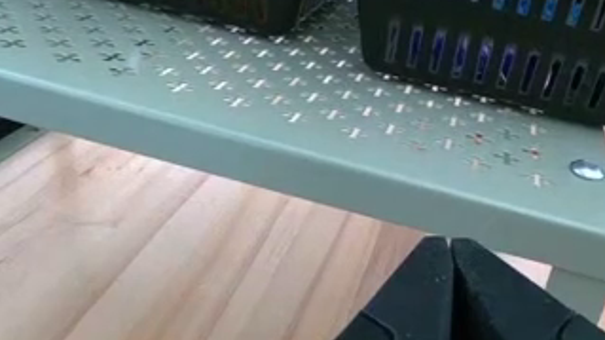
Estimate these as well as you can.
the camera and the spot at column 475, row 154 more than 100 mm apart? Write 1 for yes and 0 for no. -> 1
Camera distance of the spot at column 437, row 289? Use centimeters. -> 8.0 cm
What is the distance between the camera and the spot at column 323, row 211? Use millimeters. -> 397 mm
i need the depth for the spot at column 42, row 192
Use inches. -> 15.1 in
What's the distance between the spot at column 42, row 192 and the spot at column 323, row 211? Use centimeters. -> 16.5 cm
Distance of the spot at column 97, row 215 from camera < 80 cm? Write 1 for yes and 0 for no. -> 1
